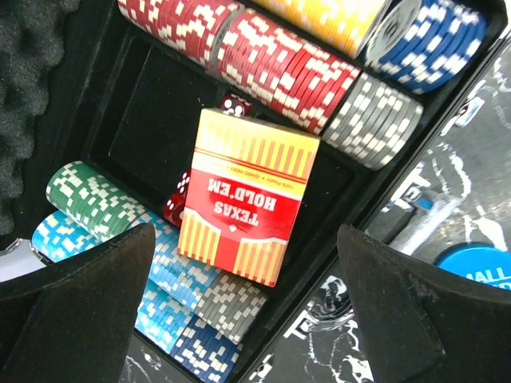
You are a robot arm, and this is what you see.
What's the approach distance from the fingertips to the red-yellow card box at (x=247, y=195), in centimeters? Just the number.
2.9
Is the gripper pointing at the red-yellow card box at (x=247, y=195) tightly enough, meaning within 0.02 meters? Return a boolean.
true
